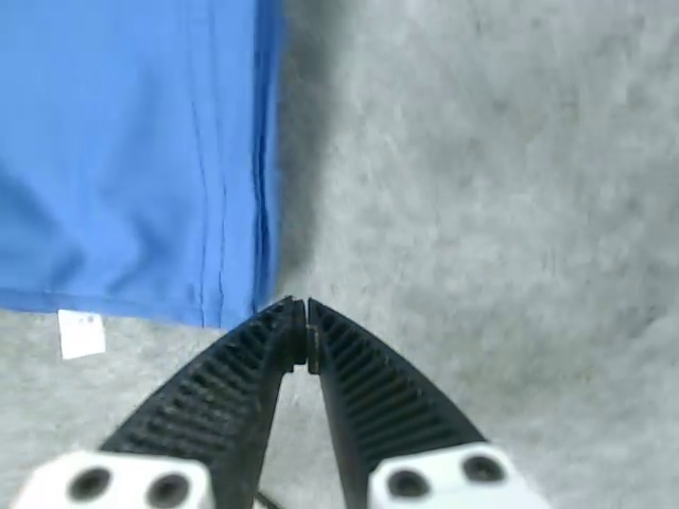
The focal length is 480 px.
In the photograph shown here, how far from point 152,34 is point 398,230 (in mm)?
101

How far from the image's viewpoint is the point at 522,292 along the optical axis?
0.182 meters

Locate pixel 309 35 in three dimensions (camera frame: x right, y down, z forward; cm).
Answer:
(-0.7, -6.4, 14.6)

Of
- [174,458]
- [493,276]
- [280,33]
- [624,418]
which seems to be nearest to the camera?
[174,458]

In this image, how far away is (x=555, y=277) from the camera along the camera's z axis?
0.586 ft

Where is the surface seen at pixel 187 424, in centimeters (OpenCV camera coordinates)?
(-2.6, 3.2, 8.7)

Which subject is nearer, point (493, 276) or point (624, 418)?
point (493, 276)

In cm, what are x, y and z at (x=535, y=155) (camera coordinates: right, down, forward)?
(6.6, -3.1, 15.9)

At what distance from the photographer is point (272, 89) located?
0.502ft

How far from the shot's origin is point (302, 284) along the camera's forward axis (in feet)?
0.604

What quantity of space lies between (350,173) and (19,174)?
4.55 inches

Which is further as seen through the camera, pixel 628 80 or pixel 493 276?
pixel 493 276

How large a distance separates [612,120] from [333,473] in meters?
0.187

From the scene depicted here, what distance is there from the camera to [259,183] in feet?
0.545

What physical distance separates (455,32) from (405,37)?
1.5 cm

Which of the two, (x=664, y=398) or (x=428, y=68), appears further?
(x=664, y=398)

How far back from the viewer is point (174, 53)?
149mm

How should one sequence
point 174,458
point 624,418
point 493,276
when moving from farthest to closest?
1. point 624,418
2. point 493,276
3. point 174,458

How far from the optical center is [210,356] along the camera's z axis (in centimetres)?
10.5

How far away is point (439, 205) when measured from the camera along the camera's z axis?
168 mm

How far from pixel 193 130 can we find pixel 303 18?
0.050m

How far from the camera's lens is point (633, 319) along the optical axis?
7.27 inches
